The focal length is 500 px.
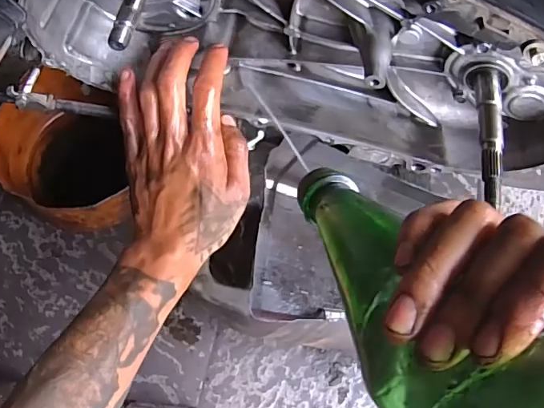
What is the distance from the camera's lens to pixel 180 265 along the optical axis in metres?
0.327

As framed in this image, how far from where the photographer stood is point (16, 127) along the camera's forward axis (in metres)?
0.518

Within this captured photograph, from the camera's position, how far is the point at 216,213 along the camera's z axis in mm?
334

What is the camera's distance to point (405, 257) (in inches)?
6.56

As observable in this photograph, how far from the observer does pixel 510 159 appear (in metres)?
0.381

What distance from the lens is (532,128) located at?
1.192 ft
